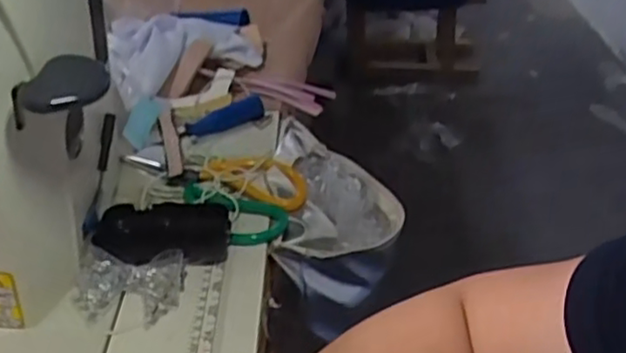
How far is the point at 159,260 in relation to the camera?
54.5 centimetres

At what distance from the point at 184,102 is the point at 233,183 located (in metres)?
0.166

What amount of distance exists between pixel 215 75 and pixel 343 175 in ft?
0.664

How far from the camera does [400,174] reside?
1779mm

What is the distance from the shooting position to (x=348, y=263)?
63.2cm

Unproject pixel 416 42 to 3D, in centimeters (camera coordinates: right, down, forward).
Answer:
(39.5, -51.1, 255.7)

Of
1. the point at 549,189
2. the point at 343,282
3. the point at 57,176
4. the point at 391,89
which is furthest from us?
the point at 391,89

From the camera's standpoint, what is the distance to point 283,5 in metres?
1.066

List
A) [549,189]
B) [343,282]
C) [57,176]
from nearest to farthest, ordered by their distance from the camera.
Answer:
[57,176], [343,282], [549,189]

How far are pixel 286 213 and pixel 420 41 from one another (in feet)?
6.847

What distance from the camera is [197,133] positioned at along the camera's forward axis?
70.4 cm

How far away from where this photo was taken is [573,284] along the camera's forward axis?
0.332 metres

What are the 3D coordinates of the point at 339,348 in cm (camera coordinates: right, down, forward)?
(1.5, 9.7, 38.1)

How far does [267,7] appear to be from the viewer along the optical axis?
1063 mm

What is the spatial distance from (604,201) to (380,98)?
2.429ft

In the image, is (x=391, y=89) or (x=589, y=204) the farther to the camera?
(x=391, y=89)

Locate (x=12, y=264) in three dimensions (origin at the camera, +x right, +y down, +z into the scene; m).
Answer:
(-0.215, 0.063, 0.486)

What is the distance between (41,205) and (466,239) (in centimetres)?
134.9

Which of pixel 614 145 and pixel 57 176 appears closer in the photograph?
pixel 57 176

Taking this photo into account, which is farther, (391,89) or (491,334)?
(391,89)

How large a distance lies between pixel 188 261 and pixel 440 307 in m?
0.244

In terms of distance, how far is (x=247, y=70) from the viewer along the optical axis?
81.2 cm

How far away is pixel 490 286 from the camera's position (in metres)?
0.395
